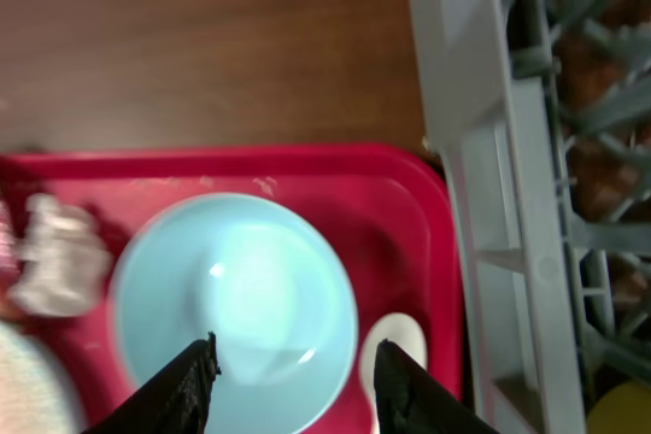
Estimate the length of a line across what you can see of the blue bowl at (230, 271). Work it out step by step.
Physical size ~ 12.7 cm
Edge pixels: (115, 314), (356, 314)
Size in the image = 356 - 115 = 241 px
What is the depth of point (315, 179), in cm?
22.3
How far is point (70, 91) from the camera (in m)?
0.26
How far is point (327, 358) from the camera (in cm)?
20.6
